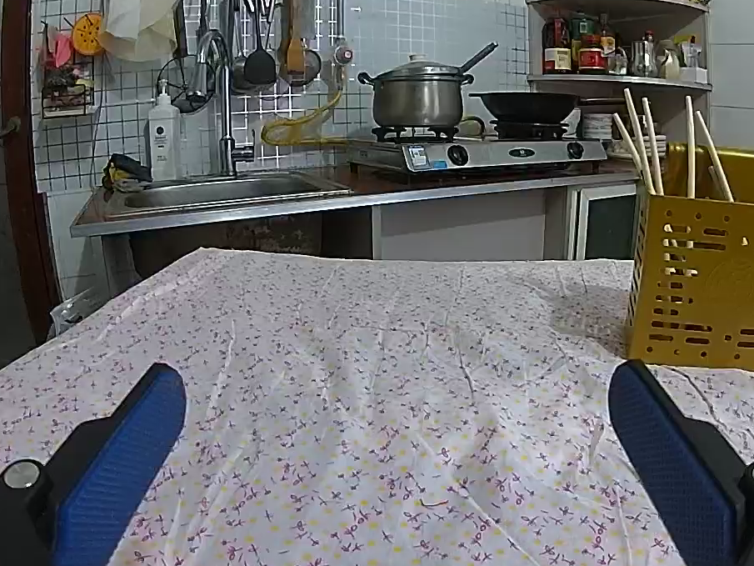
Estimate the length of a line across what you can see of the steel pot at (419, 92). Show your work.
True span ≈ 18.0 cm
Edge pixels: (426, 61), (436, 128)
Apparent span = √((436 - 426)² + (128 - 61)²) = 68 px
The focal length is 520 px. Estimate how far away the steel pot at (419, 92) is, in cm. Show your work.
Depth = focal length × true span / apparent span = 520 × 18.0 / 68 = 137.6 cm
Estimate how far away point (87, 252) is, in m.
1.327
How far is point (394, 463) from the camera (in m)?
0.255
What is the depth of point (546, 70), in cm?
193.0
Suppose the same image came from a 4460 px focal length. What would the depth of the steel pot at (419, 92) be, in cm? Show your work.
Depth = focal length × true span / apparent span = 4460 × 18.0 / 68 = 1180.6 cm
